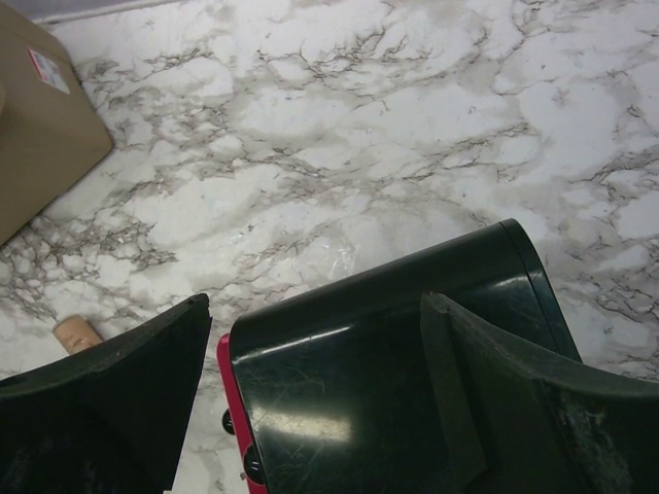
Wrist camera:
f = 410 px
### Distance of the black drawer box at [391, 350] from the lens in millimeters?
220 mm.

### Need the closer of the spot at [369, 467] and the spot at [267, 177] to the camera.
The spot at [369, 467].

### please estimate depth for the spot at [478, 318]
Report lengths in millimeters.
114 mm.

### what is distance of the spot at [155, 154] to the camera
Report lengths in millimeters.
503 mm.

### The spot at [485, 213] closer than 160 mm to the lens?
No.

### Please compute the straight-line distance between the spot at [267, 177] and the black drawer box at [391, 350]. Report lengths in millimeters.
293 mm.

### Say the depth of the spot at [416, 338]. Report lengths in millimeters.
217 mm.

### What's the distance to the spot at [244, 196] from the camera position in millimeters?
463 mm.

